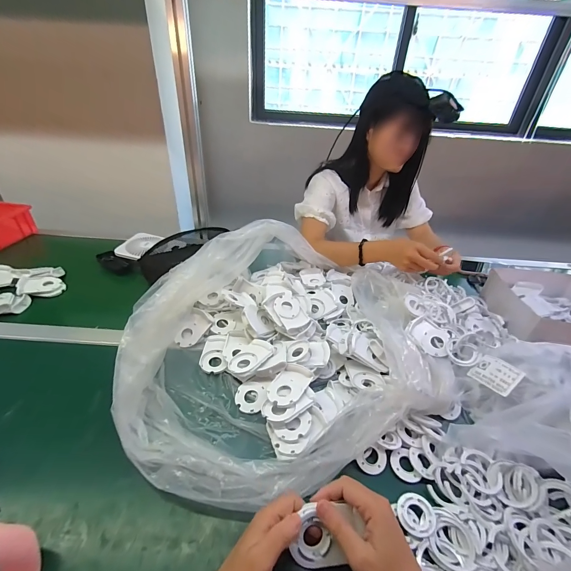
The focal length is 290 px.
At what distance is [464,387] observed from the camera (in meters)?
0.494

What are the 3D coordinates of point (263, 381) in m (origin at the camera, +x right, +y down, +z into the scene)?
(-0.039, 0.168, 0.511)

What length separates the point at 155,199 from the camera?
6.919ft

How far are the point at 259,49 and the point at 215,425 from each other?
1584mm

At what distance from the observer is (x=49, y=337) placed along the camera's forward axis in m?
0.680

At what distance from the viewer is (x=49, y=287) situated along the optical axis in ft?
2.301

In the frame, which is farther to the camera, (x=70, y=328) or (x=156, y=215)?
(x=156, y=215)

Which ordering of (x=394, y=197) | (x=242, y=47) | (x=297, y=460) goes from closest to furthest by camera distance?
(x=297, y=460) < (x=394, y=197) < (x=242, y=47)

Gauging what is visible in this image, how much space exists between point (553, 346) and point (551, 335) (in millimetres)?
126

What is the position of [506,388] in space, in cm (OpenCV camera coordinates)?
(34.6, 16.1, 45.5)

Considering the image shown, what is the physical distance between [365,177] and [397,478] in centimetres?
80.5

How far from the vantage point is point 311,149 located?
65.64 inches

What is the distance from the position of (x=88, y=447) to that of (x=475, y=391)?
61.0 cm

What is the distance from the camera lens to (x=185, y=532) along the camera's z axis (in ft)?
1.119

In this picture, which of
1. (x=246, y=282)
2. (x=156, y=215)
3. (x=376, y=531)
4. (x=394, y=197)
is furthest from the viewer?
(x=156, y=215)

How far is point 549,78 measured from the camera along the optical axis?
130.9 cm

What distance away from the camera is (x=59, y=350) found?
1.722ft

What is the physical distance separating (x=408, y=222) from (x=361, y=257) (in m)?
0.372

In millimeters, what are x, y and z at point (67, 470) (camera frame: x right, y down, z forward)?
(-293, 249, 392)

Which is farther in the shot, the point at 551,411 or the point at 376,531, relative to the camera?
the point at 551,411

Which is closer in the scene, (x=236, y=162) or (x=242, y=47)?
(x=242, y=47)

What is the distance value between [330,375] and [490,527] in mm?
273

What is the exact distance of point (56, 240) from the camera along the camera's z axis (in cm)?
88.3
